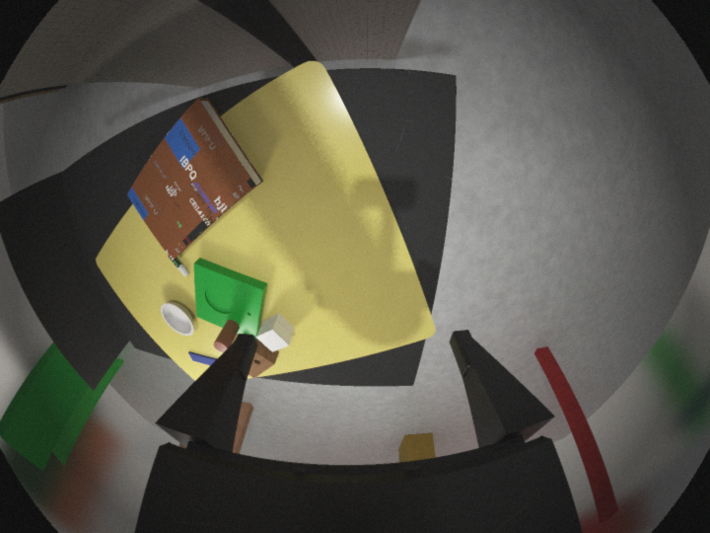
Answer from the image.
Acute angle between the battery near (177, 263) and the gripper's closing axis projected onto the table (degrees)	57 deg
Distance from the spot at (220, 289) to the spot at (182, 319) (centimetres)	15.3 centimeters
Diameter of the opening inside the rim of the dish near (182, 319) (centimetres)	6.8 centimeters
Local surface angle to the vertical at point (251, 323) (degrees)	89 deg
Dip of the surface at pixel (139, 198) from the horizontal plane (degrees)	0 deg
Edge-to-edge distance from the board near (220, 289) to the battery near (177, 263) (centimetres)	1.9 centimeters
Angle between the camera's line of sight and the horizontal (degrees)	59 deg
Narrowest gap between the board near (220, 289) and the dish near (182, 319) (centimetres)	2.0 centimeters
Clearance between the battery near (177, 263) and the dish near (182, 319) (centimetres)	7.0 centimeters
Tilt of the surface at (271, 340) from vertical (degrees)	90 deg
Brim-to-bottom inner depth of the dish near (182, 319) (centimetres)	1.5 centimeters
